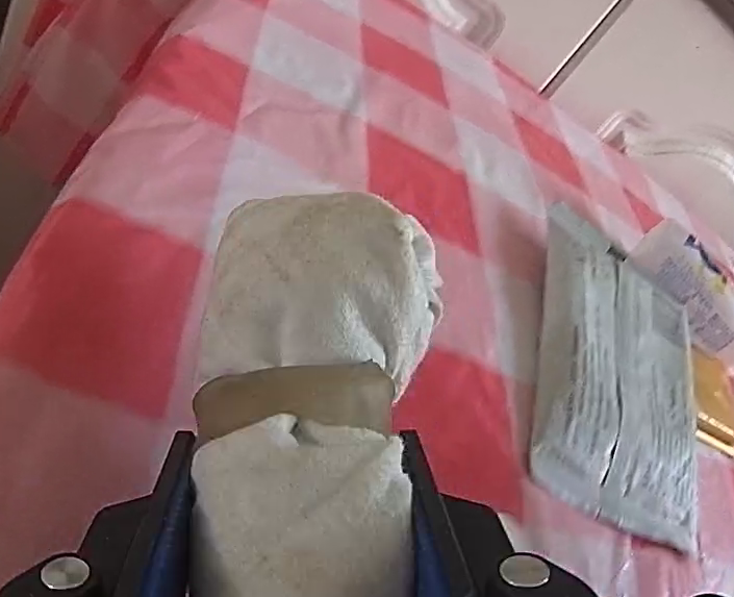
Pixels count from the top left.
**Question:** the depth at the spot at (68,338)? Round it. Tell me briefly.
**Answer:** The distance between the lens and the spot at (68,338) is 0.13 metres.

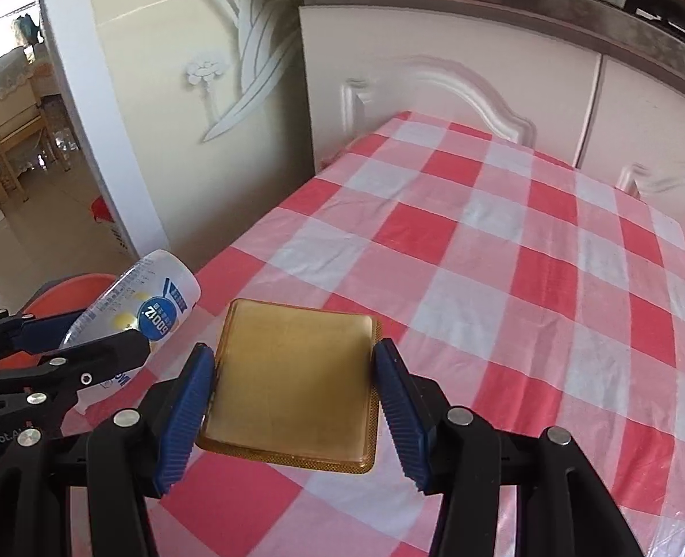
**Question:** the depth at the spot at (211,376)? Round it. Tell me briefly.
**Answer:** The distance between the lens and the spot at (211,376) is 0.11 metres.

